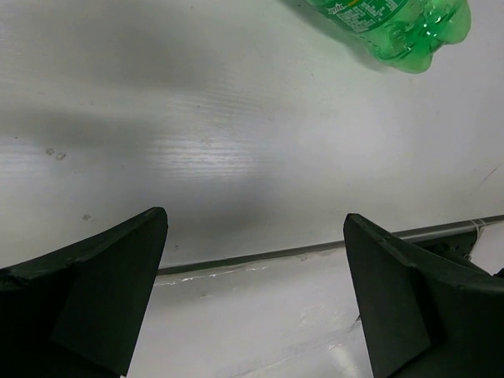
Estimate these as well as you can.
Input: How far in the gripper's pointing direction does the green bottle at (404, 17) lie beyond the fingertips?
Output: Around 9.7 cm forward.
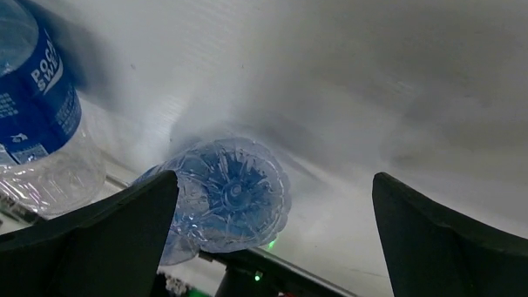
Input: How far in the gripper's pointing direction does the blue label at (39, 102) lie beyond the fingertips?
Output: Around 3.3 cm forward.
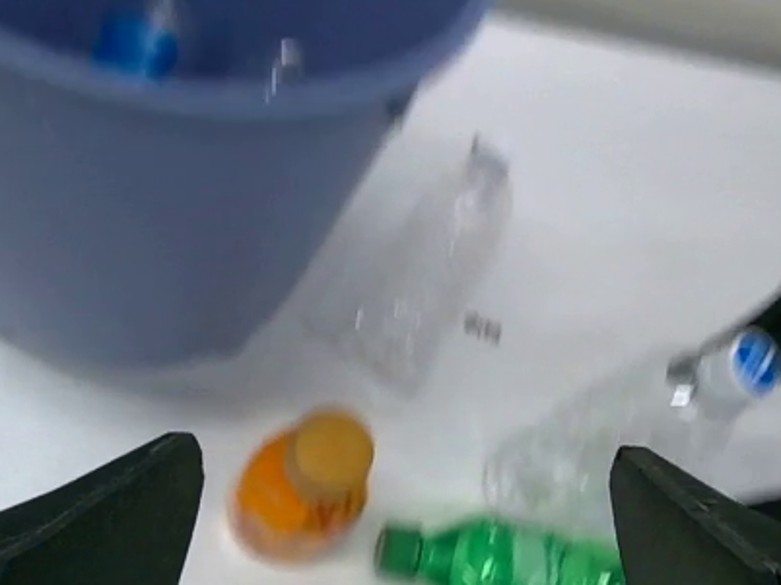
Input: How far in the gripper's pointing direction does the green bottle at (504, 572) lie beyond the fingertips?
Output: Around 9.9 cm forward.
